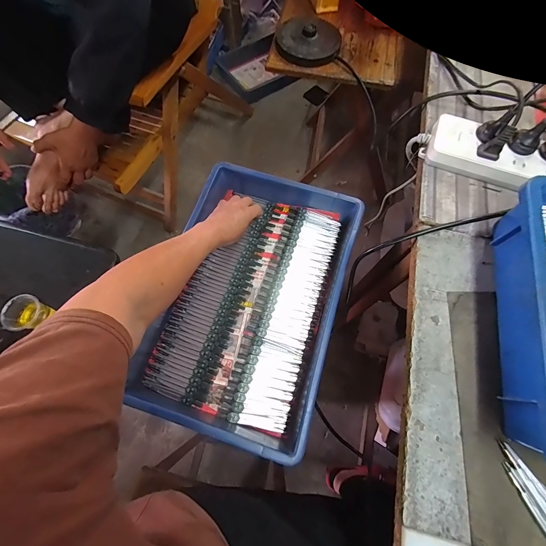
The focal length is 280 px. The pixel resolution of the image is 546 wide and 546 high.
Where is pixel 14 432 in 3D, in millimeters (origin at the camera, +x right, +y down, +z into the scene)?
(-134, 83, 143)

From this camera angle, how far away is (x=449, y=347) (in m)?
0.313

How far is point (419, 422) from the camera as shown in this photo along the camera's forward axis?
0.938ft

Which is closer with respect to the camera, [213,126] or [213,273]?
[213,273]

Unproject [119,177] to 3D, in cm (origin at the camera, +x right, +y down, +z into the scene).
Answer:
(-42.0, -26.1, 75.4)

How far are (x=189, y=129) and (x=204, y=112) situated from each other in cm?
10.9

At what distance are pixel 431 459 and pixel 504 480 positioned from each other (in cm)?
6.7

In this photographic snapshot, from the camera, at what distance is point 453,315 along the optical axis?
0.324m

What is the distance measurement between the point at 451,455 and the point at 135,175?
89.1cm

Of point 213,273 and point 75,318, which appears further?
point 213,273

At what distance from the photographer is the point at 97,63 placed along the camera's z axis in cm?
50.7

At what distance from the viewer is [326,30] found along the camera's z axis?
61.5 cm

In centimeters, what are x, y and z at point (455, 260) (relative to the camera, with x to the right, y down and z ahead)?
(23.2, -1.6, 35.0)

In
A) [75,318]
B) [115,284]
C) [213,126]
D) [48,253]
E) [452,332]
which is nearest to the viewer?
[75,318]

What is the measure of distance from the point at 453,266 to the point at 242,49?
1456 millimetres

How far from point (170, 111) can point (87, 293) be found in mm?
705

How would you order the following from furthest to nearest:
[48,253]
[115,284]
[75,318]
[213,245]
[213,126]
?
[213,126]
[48,253]
[213,245]
[115,284]
[75,318]

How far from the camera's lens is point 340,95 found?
107.4 cm

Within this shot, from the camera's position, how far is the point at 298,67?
1.945 ft

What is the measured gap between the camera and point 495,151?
1.155ft

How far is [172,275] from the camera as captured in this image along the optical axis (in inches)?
12.98

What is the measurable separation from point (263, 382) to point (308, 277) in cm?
19.8

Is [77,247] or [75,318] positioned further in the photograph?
[77,247]
